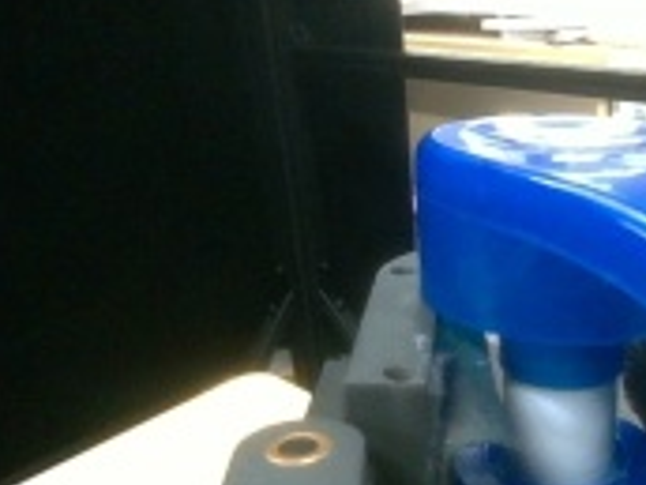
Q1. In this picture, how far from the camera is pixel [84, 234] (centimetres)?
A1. 141.9 cm

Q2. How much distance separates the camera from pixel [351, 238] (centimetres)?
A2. 160.3 cm

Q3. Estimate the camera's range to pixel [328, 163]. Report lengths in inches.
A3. 61.5 in

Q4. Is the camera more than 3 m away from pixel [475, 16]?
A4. No

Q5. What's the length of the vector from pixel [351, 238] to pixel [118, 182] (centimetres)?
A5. 43.2 cm

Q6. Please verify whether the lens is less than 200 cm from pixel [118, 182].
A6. Yes

